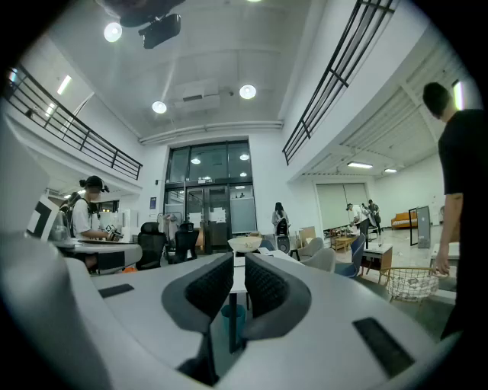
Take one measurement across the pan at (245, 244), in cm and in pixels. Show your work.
Physical size ~ 23.5 cm
Opposite edges: (229, 244), (259, 244)
Size in pixels = 259 - 229 = 30 px
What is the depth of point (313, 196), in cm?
367.5
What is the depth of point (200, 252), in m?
3.61
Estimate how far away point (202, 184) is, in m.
4.08
